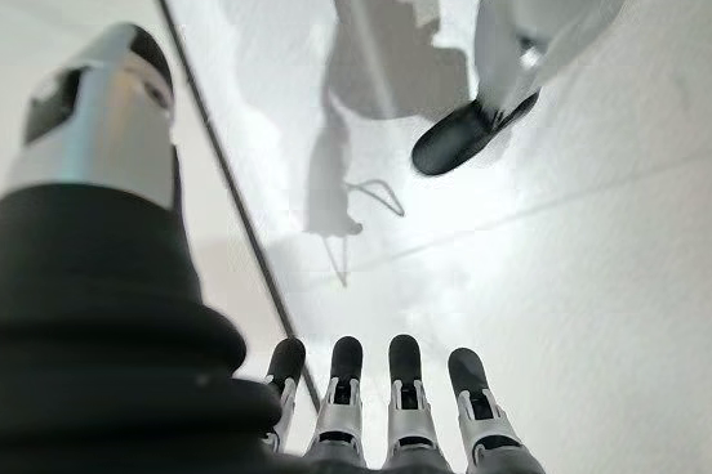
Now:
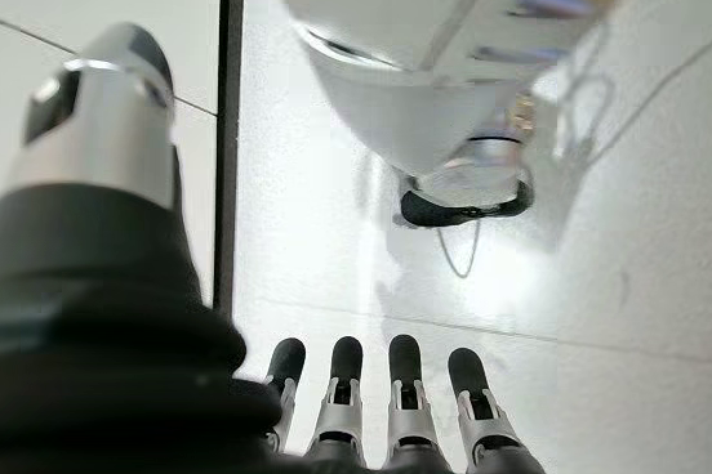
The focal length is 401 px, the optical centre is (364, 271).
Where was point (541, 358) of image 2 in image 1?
[632, 202]
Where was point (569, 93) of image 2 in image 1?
out of view
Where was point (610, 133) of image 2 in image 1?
out of view
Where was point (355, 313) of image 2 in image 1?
[423, 250]
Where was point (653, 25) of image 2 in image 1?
out of view
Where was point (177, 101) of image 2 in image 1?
hidden
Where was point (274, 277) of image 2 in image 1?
[320, 253]
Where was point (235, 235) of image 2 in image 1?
[257, 228]
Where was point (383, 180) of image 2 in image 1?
[393, 94]
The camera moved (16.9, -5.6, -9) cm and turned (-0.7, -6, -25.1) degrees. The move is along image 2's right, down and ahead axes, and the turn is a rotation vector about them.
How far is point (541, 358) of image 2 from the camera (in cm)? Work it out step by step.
Match in image 1: (632, 202)
Lens distortion: too large to triangulate
Depth by eye ≈ 62.5 cm
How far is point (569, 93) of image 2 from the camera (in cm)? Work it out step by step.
Match in image 1: out of view, so can't triangulate
Depth by eye ≈ 57.7 cm
